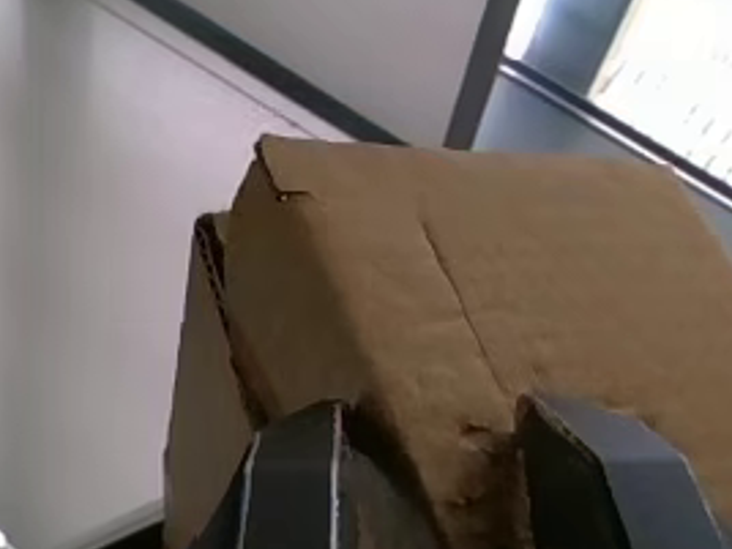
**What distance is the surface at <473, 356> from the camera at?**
11.1 centimetres

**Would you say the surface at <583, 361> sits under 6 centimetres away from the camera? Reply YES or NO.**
NO

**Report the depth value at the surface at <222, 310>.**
13.9 centimetres

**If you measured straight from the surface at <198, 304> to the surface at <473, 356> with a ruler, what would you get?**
5.2 centimetres

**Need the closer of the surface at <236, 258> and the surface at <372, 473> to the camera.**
the surface at <372, 473>

